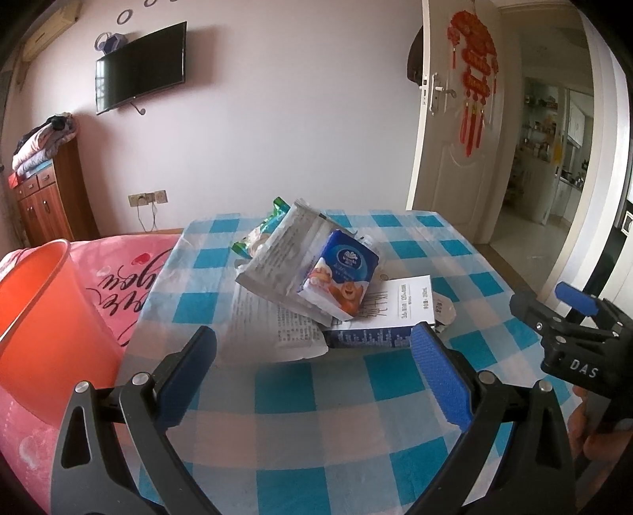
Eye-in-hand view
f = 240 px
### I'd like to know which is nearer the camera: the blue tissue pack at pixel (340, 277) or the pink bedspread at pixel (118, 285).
The blue tissue pack, it seems.

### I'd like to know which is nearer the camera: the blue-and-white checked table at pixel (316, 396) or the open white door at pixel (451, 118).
The blue-and-white checked table, it seems.

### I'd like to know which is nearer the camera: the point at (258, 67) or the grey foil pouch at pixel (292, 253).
The grey foil pouch at pixel (292, 253), it seems.

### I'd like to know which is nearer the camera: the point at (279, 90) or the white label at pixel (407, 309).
The white label at pixel (407, 309), it seems.

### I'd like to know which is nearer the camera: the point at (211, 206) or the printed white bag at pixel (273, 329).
The printed white bag at pixel (273, 329), it seems.

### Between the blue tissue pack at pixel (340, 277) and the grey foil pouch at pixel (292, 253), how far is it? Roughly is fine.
It comes to 6 cm.

